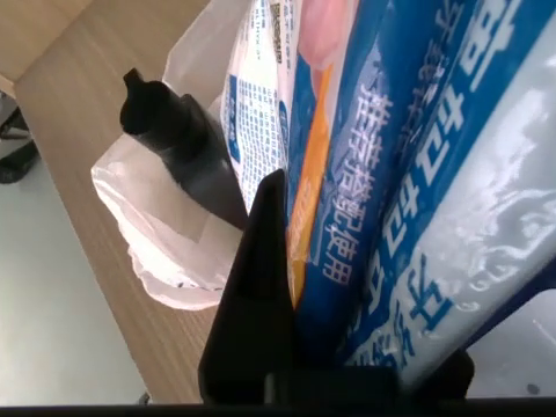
Operator: The spot at 16,143 vs the spot at 210,287, which is nearer the lens?
1) the spot at 16,143 2) the spot at 210,287
Robot: 2
Operator: When you look at this picture and think about how far things are from the camera, which would you say is nearer, the spot at 253,167 or the spot at 183,366?
1) the spot at 183,366 2) the spot at 253,167
Robot: 2
Operator: am i right that the spot at 72,399 is further from camera than the spot at 183,253
1) Yes 2) No
Robot: 1
